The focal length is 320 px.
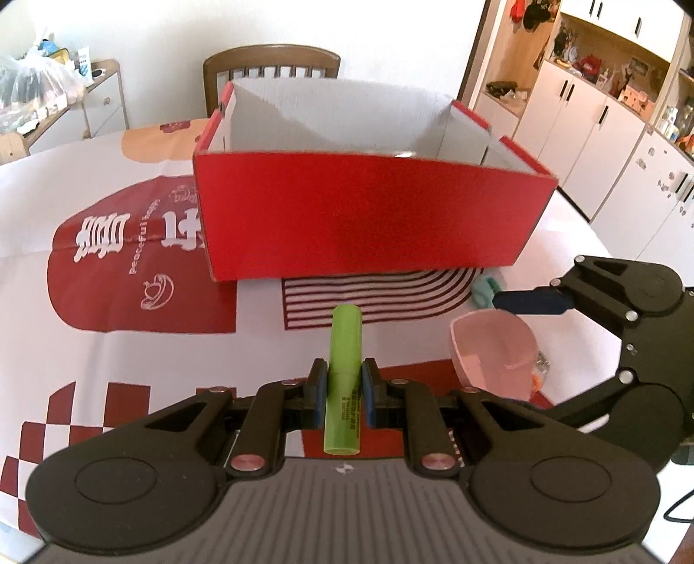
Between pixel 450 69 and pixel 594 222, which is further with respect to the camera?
pixel 594 222

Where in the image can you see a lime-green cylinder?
(345,343)

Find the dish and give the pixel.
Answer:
(495, 356)

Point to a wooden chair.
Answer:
[271, 61]

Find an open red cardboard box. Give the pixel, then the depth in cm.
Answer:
(360, 208), 20.7 cm

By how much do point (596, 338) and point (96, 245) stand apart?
52.4 centimetres

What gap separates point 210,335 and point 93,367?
0.10 meters

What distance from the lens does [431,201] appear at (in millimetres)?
212

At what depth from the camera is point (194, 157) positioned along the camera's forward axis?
157mm

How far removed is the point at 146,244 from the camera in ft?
0.85

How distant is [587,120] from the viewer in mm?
1448

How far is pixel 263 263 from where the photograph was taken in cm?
23.1

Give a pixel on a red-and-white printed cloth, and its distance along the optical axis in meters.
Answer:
[130,347], 0.198 meters

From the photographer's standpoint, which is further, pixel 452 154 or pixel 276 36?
pixel 276 36

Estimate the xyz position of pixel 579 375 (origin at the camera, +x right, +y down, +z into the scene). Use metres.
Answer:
(0.222, 0.081, 0.239)

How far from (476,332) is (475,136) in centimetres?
24.3

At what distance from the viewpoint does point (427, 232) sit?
236mm

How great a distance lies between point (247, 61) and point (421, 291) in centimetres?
98.0

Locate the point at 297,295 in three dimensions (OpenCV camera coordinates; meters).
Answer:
(-0.036, 0.005, 0.255)

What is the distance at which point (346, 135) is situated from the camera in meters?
0.37

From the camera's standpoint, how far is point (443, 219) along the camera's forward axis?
22.8 centimetres

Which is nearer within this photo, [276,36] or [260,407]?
[260,407]
